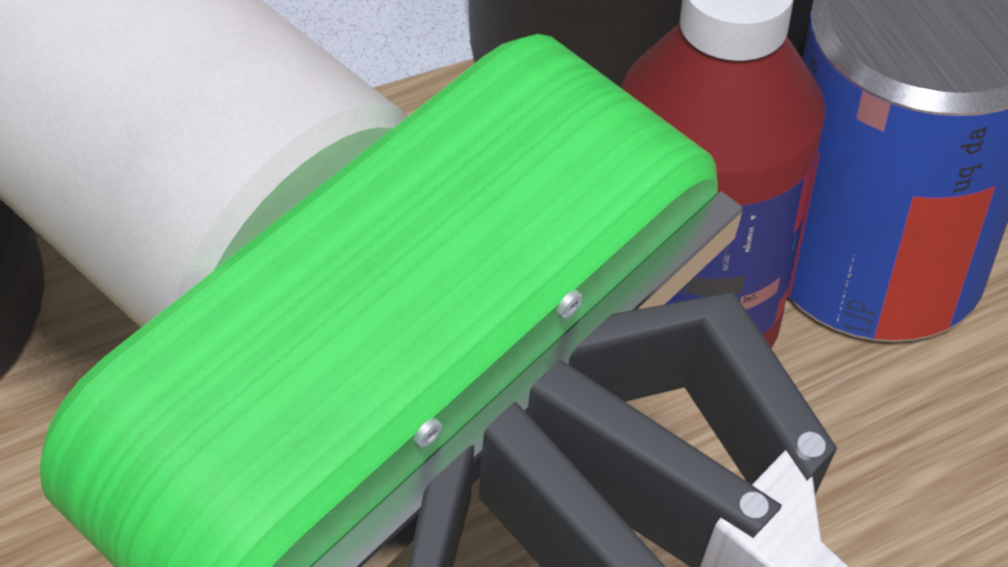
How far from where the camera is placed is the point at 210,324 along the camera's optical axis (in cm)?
27.8

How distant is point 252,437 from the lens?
0.27m

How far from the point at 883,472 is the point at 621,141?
0.861 feet

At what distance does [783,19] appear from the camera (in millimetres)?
466

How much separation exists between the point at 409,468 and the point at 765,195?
236mm

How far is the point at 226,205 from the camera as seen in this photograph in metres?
0.28

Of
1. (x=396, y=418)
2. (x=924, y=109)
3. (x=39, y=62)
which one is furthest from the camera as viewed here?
(x=924, y=109)

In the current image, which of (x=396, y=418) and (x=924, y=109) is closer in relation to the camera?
(x=396, y=418)

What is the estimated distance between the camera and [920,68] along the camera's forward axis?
489mm

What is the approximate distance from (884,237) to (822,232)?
2.2 cm

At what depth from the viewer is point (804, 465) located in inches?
10.97

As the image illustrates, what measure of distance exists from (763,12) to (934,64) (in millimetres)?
60

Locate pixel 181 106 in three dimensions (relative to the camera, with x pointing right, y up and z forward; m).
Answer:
(-0.054, 0.030, 0.290)

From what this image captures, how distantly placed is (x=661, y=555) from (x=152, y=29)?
0.27 metres

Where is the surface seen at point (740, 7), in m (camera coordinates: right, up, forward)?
(0.064, 0.075, 0.464)

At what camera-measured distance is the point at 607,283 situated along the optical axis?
0.984 feet

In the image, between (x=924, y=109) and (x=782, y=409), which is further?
(x=924, y=109)

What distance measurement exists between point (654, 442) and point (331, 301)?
0.188 feet

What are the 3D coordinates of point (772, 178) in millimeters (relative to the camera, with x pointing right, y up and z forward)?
(76, 30, 487)

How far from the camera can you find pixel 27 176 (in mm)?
304

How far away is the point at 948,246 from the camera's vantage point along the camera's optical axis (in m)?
0.53

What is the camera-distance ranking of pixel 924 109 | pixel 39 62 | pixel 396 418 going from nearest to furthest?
pixel 396 418
pixel 39 62
pixel 924 109
